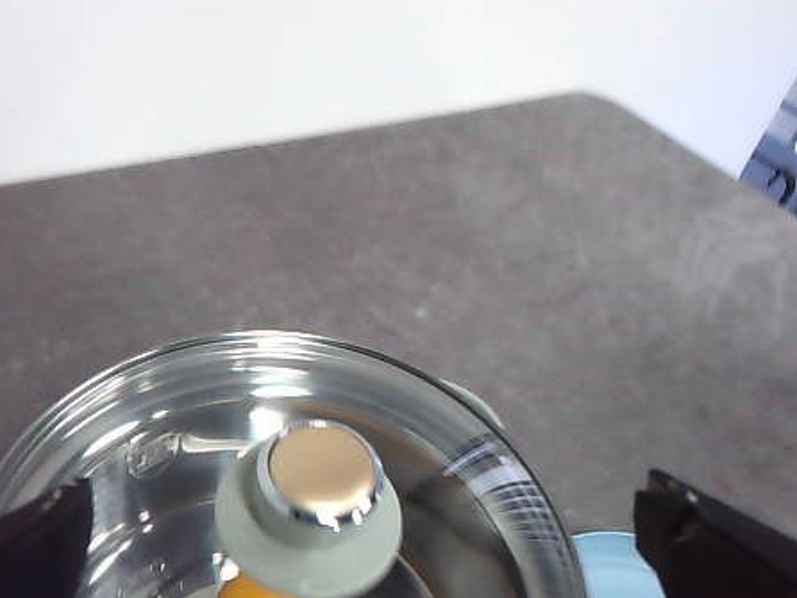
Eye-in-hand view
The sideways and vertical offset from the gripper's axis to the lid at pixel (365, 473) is 0.1 cm to the left and 7.7 cm down.
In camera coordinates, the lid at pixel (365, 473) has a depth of 29.2 cm.
